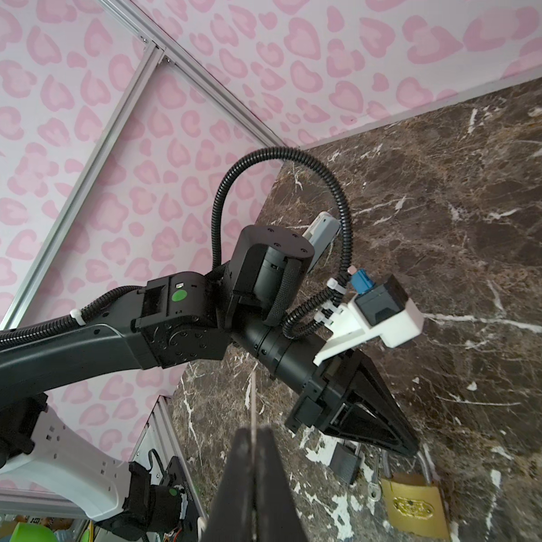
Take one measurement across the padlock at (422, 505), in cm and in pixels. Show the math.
Actual size ≈ 5.2 cm
Edges: (387, 514), (442, 501)
Size in pixels = sqrt((442 - 387)^2 + (514 - 501)^2) = 57 px
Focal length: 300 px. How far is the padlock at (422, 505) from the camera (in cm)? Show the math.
Distance from the camera = focal length * actual size / size in pixels = 300 * 5.2 / 57 = 27.4 cm
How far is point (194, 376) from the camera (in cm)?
73.2
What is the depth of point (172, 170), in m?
0.771
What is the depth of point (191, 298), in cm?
28.6
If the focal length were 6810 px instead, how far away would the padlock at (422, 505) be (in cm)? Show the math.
Distance from the camera = focal length * actual size / size in pixels = 6810 * 5.2 / 57 = 621.3 cm
